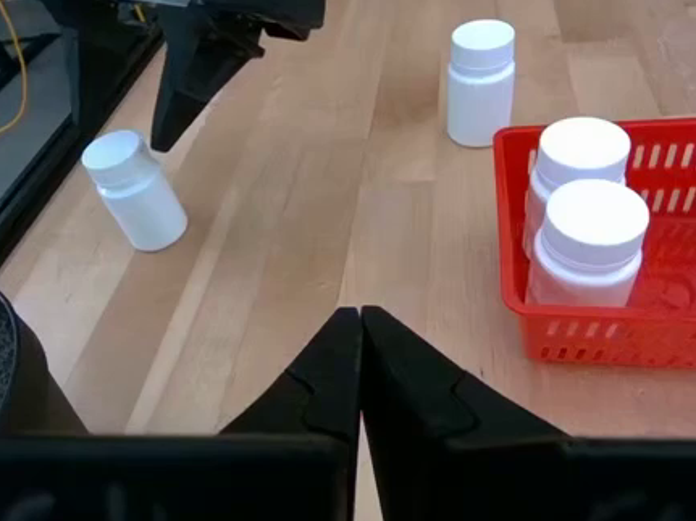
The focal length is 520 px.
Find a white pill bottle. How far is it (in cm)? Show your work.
Location: (123, 170)
Opposite edges: (105, 133), (164, 246)
Size in pixels = sqrt((164 - 105)^2 + (246 - 133)^2) = 127 px
True size ≈ 7.5 cm
Depth = focal length * true size / size in pixels = 520 * 7.5 / 127 = 30.7 cm
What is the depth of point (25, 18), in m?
2.845
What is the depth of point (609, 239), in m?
0.183
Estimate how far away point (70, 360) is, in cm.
28.0
